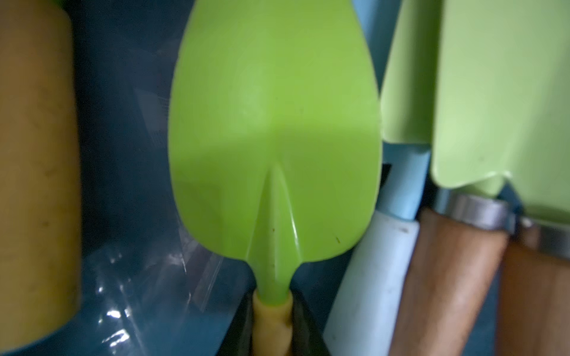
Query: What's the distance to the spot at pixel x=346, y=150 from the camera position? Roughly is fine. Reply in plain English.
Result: Approximately 6 cm.
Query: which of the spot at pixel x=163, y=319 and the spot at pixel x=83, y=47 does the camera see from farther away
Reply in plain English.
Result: The spot at pixel x=163, y=319, I'd say.
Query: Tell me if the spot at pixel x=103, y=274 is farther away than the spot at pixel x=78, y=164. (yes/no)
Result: Yes.
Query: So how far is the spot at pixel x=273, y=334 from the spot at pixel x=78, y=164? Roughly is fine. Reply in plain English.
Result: Around 9 cm, point to point.
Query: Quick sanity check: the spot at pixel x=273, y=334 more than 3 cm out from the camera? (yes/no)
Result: Yes.
